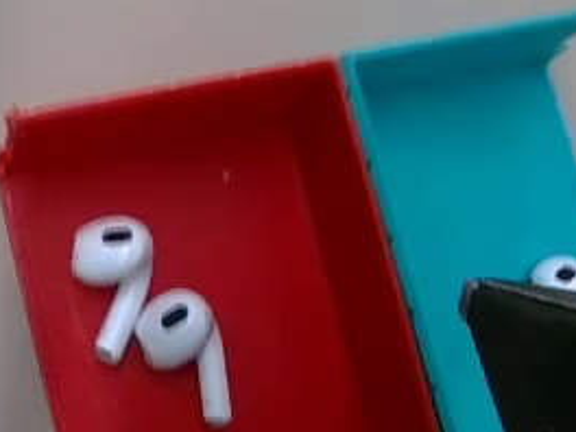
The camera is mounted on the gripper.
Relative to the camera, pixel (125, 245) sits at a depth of 18 centimetres.
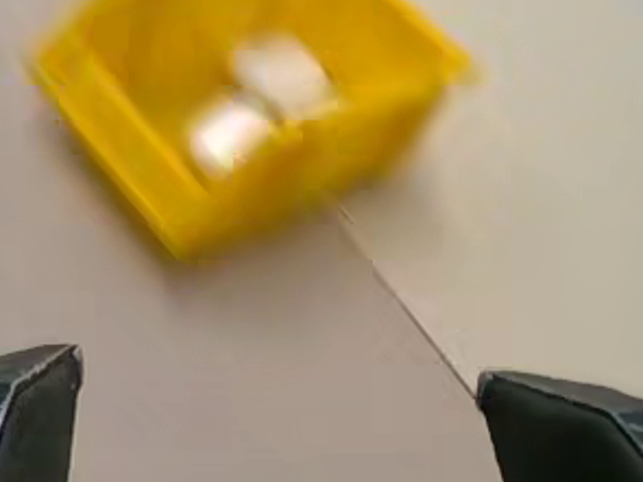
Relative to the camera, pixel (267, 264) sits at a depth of 39 centimetres.
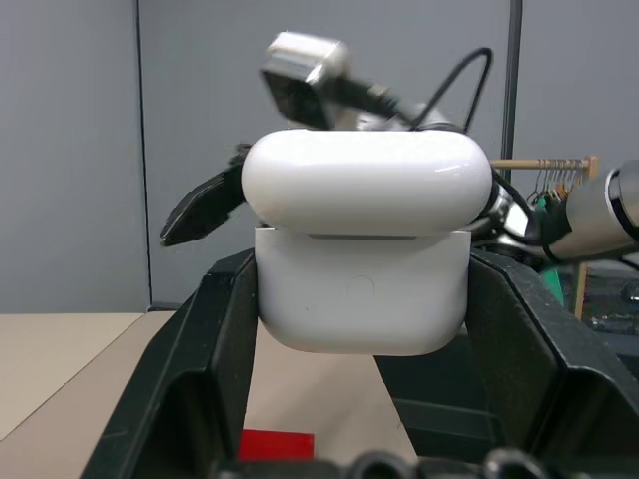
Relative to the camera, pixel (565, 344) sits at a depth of 6 centimetres.
